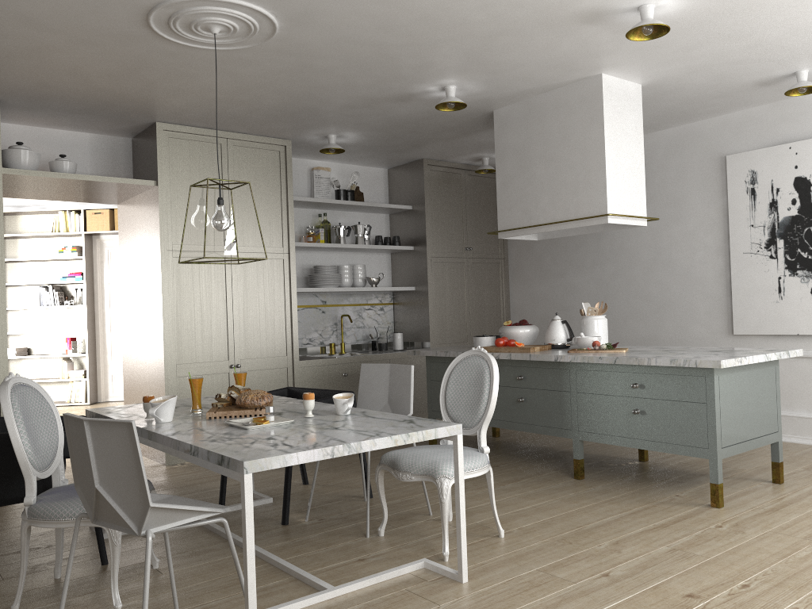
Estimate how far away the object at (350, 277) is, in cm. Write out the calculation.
Edges: (338, 272), (365, 272)
True size: about 24.9 cm
Size in the image = 365 - 338 = 27 px
Focal length: about 700 px
Distance = focal length * true size / size in the image = 700 * 24.9 / 27 = 645.6 cm
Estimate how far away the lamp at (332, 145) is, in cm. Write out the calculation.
Edges: (319, 150), (345, 151)
True size: about 19.9 cm
Size in the image = sqrt((345 - 319)^2 + (151 - 150)^2) = 26 px
Distance = focal length * true size / size in the image = 700 * 19.9 / 26 = 535.8 cm
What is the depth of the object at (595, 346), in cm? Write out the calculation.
Edges: (578, 346), (616, 348)
True size: about 22.2 cm
Size in the image = sqrt((616 - 578)^2 + (348 - 346)^2) = 38 px
Distance = focal length * true size / size in the image = 700 * 22.2 / 38 = 408.9 cm
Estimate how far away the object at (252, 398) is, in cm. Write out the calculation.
Edges: (236, 398), (273, 399)
True size: about 16.0 cm
Size in the image = sqrt((273 - 236)^2 + (399 - 398)^2) = 37 px
Distance = focal length * true size / size in the image = 700 * 16.0 / 37 = 302.7 cm
